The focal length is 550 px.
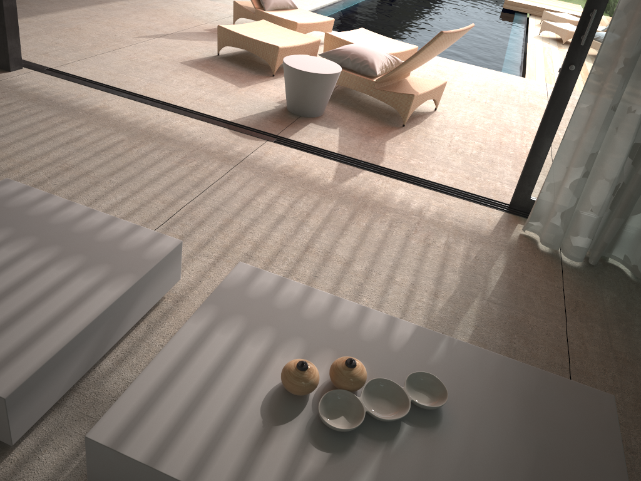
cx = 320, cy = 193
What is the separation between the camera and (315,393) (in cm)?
170

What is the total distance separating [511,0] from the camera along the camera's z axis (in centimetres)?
1385

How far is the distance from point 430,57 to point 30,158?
322cm

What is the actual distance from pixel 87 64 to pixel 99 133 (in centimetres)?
145

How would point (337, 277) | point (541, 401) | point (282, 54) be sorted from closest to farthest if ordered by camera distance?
point (541, 401)
point (337, 277)
point (282, 54)

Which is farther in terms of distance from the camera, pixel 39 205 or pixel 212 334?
pixel 39 205

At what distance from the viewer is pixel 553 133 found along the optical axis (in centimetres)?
330

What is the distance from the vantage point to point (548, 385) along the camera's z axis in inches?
74.6

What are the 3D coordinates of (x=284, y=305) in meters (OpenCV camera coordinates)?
(-0.13, 0.41, 2.03)

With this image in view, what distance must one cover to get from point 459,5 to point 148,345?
1309 centimetres

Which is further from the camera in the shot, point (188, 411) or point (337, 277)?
point (337, 277)

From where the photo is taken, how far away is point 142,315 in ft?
7.01

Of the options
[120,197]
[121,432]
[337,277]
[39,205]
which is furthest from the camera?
[120,197]

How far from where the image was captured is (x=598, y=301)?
111 inches

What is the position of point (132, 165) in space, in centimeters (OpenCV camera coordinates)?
(-111, -17, 327)

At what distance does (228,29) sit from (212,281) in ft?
11.5

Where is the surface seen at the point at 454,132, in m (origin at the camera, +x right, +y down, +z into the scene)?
(1.14, -0.52, 4.71)

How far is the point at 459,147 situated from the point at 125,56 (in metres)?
3.09

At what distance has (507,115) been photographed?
17.6 feet

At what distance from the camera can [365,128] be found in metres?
4.45

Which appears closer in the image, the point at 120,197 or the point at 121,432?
the point at 121,432

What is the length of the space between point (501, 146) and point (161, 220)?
2970mm

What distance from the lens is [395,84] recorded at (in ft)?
16.1
